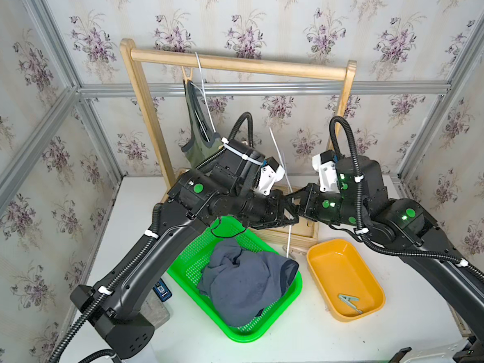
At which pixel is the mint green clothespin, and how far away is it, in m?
(347, 299), 0.885 m
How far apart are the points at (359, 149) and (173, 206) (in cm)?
95.3
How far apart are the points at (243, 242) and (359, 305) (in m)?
0.400
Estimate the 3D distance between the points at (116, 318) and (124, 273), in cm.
6.1
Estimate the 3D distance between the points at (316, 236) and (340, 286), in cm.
17.4
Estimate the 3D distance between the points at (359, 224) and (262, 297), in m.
0.414
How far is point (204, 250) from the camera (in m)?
0.992
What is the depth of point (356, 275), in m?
0.946
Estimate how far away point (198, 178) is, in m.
0.465
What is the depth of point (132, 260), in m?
0.419
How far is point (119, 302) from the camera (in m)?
0.413
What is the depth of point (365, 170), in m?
0.465
